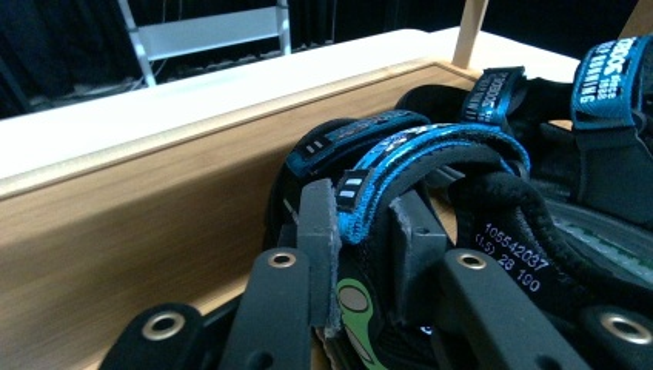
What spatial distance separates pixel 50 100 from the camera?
1.814 meters

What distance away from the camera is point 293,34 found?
208.5cm

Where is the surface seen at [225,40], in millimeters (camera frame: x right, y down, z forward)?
(-560, -801, 1847)

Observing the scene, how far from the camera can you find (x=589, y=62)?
5.65 inches

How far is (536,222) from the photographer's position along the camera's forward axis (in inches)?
3.60

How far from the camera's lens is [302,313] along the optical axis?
55 millimetres

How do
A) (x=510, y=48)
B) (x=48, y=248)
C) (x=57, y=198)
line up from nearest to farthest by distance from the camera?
(x=48, y=248) < (x=57, y=198) < (x=510, y=48)

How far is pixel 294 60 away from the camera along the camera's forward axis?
1.490ft

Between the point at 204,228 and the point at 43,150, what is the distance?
0.197 m

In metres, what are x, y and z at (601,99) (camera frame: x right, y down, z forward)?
(0.107, -0.034, 0.130)

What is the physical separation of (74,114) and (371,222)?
0.376 metres

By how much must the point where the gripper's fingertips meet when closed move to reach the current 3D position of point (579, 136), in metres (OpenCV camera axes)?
(0.095, -0.028, 0.023)

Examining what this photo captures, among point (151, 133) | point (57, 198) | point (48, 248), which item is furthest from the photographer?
point (151, 133)

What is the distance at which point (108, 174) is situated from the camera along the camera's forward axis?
0.231m

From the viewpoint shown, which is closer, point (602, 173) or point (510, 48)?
point (602, 173)

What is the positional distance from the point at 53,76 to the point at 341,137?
2.284 metres

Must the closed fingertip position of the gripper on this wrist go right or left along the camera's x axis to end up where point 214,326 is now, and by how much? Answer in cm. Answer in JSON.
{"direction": "left", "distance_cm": 3.0}

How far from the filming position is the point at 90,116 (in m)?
0.330

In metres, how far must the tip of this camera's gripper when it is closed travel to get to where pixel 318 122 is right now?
0.183

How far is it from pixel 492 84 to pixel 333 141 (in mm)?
102

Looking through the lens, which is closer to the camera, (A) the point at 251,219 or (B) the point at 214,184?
(A) the point at 251,219

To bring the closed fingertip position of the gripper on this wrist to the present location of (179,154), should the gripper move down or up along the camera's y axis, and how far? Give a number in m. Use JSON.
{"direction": "up", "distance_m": 0.030}

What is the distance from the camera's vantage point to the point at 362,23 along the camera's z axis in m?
1.648

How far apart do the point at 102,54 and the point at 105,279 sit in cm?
218.7

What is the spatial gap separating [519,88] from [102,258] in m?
0.240

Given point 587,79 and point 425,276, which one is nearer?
point 425,276

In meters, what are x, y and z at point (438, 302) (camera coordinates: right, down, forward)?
(0.024, 0.026, 0.073)
